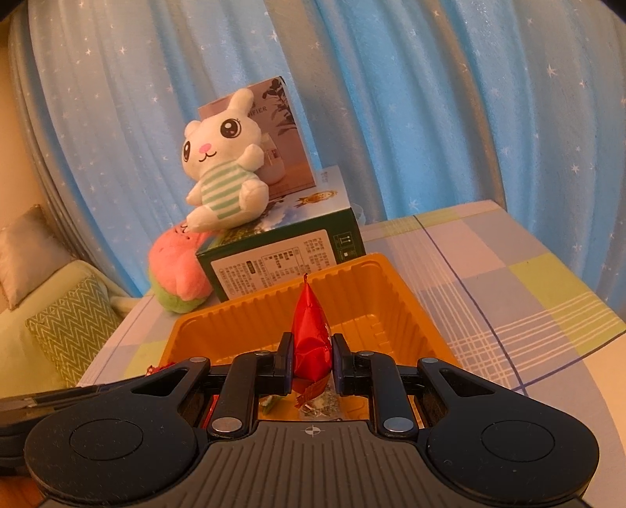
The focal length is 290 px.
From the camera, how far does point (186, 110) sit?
0.65 meters

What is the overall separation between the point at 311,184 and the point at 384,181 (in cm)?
24.6

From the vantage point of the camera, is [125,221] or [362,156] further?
[125,221]

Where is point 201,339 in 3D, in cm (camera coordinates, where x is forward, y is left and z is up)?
(35.3, 14.3, -8.9)

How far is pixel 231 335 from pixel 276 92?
34.7 cm

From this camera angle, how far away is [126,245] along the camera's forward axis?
109.1cm

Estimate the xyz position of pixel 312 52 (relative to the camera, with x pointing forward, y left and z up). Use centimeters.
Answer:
(42.5, 0.0, 39.7)

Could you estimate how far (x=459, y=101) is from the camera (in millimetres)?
434

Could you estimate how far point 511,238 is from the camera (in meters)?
0.38

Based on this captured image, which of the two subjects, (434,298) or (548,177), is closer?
(434,298)

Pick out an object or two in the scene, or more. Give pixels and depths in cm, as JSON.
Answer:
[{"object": "red packet", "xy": [311, 332], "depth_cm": 13.0}]

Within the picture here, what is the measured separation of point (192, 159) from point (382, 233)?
0.35 m

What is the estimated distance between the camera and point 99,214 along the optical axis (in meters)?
1.02

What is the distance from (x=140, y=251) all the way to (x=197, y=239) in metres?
0.82

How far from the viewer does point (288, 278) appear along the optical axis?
364mm

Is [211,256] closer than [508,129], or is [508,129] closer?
[211,256]

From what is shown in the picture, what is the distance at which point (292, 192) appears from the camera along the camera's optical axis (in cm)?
44.5

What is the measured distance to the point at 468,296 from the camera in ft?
1.05
